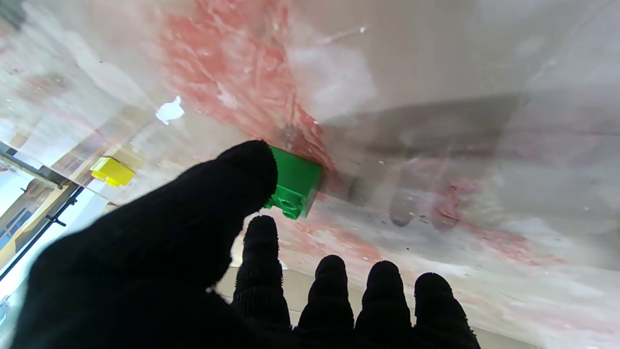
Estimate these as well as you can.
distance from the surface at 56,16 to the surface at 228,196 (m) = 0.127
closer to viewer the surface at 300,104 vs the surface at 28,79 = surface at 300,104
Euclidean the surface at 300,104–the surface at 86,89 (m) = 0.154
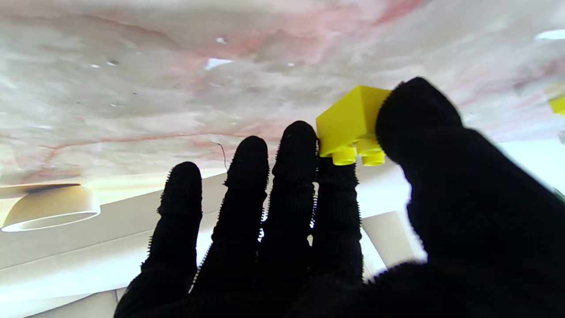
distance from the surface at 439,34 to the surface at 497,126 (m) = 0.370
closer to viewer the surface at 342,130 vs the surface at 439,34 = surface at 342,130
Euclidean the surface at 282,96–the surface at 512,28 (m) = 0.159
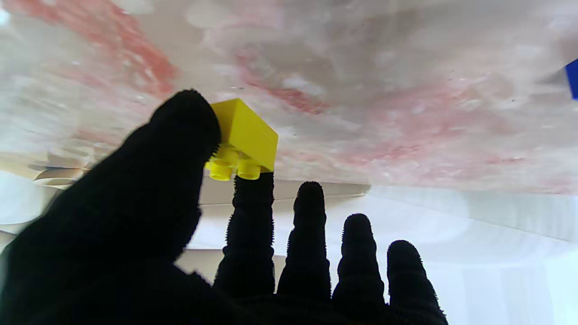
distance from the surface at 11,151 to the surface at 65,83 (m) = 0.550
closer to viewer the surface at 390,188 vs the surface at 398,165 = surface at 398,165
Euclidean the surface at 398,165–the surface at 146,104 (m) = 0.276
